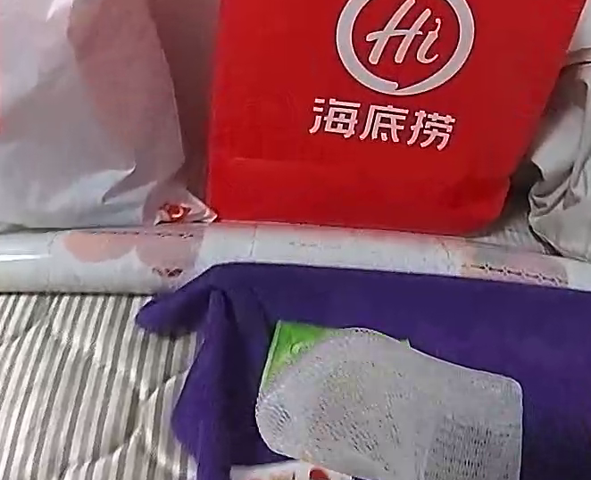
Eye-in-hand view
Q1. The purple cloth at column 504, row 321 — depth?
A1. about 33.0 cm

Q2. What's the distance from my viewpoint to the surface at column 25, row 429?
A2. about 25.3 cm

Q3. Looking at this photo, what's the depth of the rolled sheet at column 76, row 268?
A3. about 31.2 cm

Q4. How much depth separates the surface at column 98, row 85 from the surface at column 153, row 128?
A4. about 5.9 cm

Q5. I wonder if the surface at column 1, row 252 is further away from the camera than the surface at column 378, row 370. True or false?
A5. true

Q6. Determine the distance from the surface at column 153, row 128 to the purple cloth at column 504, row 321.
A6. about 25.9 cm

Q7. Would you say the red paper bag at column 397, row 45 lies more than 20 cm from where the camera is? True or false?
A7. true

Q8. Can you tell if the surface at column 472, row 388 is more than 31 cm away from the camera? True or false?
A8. false

